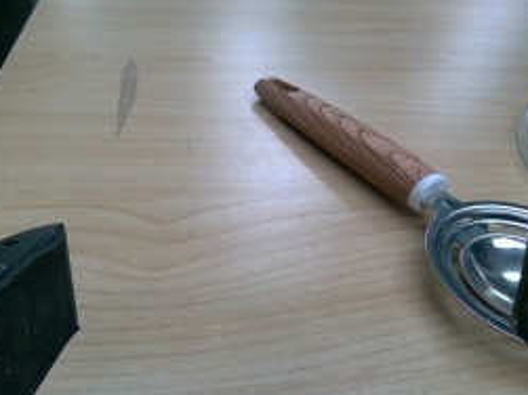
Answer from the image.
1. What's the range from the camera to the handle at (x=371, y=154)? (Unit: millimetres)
Roughly 197 millimetres from the viewpoint.
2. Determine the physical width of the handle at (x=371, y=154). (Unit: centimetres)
I'd say 1.9 centimetres.
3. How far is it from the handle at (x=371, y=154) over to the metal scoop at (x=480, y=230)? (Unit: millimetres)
roughly 54 millimetres
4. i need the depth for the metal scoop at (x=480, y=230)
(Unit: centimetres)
That's 17.4 centimetres.
